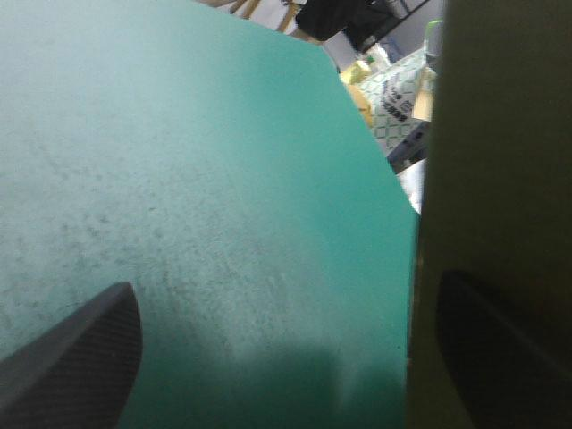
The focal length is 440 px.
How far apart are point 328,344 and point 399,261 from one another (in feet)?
0.89

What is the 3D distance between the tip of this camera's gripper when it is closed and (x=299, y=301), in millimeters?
378

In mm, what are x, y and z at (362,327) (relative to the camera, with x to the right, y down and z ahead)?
(98, 166, 544)

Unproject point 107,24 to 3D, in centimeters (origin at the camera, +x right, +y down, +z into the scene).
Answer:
(-19.1, -18.4, 48.8)

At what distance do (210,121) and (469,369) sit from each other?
47.2cm

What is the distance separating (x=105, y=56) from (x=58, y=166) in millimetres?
157

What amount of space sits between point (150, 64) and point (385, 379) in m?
0.46

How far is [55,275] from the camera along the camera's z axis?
31.4 cm

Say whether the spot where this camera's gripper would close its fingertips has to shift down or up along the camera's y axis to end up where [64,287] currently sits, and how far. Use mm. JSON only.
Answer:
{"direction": "down", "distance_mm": 35}

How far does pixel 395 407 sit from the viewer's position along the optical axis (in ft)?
1.68

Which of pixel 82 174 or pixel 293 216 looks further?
pixel 293 216

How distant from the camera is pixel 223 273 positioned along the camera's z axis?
1.409 feet

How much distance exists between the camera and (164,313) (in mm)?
361

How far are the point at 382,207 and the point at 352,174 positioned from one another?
0.266 feet

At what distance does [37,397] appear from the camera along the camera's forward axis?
2.89 inches

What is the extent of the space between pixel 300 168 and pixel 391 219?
9.20 inches

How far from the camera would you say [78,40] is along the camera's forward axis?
443 mm

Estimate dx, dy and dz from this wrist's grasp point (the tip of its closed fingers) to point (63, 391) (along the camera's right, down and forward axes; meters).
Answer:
(-0.042, 0.005, -0.038)

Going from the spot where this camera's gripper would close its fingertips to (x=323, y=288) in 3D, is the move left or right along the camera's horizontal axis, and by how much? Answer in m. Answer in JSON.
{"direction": "right", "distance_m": 0.048}

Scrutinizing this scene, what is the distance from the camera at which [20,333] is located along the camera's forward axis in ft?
0.92

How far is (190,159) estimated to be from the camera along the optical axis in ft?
1.57

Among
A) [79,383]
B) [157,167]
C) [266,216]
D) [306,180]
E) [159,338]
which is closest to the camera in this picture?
[79,383]

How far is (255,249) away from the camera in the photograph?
479 mm

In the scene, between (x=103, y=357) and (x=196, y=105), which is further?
(x=196, y=105)

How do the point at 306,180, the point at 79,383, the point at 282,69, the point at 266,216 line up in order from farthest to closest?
the point at 282,69 → the point at 306,180 → the point at 266,216 → the point at 79,383

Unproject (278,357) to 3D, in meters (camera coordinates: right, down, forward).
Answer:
(-0.004, 0.158, 0.425)

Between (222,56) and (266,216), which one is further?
(222,56)
